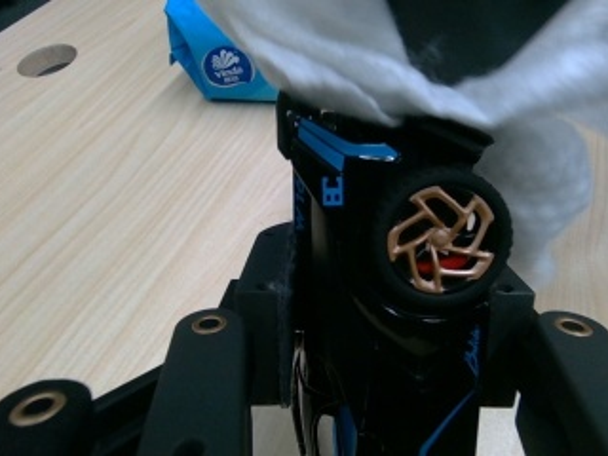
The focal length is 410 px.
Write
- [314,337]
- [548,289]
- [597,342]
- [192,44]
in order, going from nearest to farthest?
[597,342], [314,337], [548,289], [192,44]

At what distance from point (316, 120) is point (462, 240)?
0.111 ft

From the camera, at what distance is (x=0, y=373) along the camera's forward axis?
0.203 m

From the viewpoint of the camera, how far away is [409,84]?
6.3 cm

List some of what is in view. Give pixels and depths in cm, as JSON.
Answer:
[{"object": "white tissue", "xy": [532, 105], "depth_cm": 6.3}, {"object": "black toy car", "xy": [344, 190], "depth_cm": 6.9}]

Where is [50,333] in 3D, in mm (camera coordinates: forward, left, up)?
(213, 126, -53)

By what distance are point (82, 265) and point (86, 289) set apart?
0.056 feet

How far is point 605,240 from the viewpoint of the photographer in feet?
0.678

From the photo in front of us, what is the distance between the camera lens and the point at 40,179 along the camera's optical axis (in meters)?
0.280

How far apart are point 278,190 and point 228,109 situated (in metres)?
0.091

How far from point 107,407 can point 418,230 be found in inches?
2.17

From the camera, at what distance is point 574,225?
8.43 inches

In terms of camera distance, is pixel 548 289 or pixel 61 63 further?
pixel 61 63

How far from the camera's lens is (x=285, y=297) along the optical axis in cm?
7.6

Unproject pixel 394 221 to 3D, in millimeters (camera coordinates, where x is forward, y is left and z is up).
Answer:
(65, -15, 1)

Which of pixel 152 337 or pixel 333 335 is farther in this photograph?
pixel 152 337

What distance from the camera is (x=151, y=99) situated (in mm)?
319

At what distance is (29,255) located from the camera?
0.243 m
